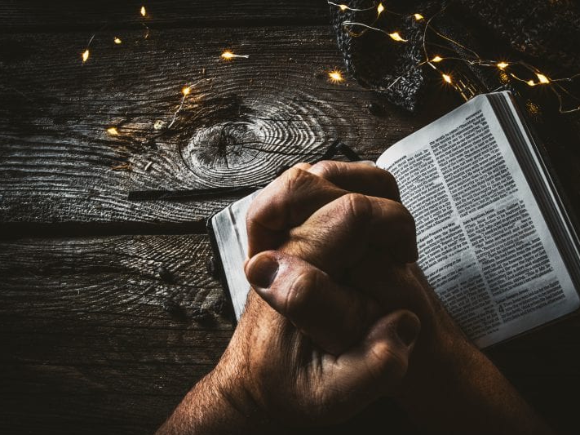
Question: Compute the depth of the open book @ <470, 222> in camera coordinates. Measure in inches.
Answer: Approx. 12.6in.

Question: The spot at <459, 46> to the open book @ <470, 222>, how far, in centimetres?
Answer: Approx. 13.1cm.

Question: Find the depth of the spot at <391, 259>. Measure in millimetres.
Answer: Approx. 253mm.

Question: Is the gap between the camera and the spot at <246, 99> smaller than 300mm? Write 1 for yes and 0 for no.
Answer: 0

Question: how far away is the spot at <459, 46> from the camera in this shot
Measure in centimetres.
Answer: Approx. 35.4cm.

